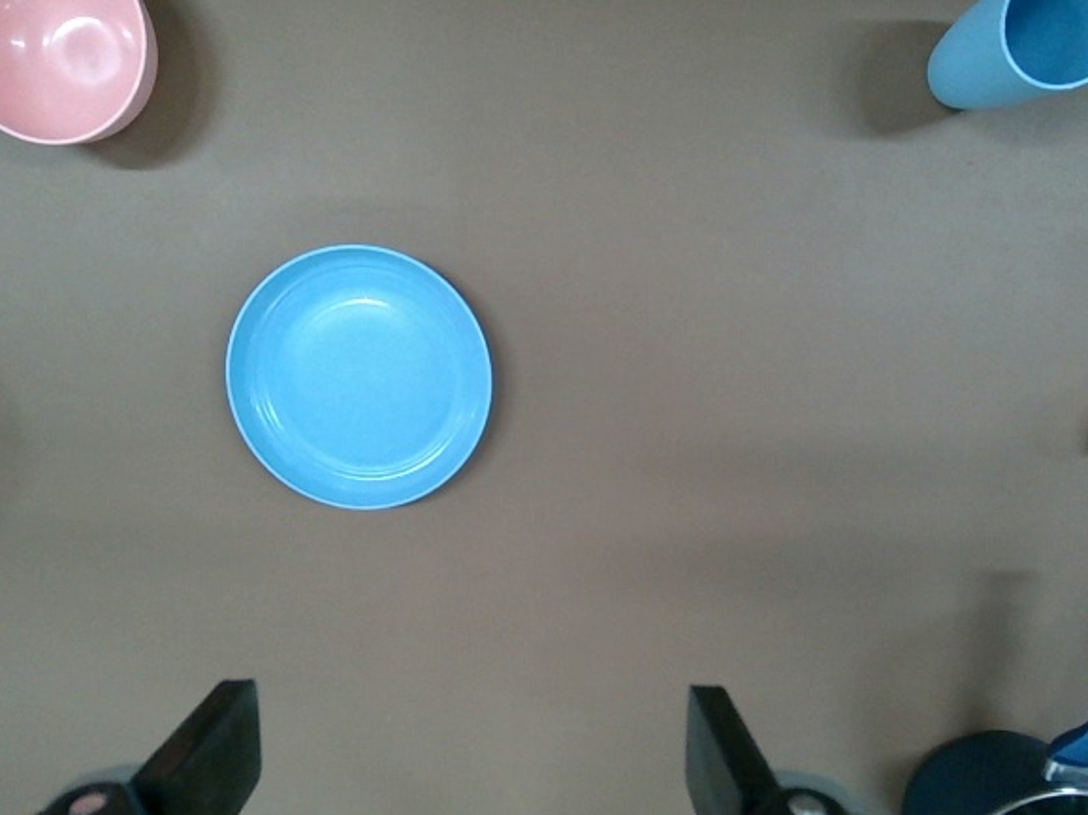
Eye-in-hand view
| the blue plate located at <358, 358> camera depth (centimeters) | 55.4 |
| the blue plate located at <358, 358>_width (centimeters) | 19.6 |
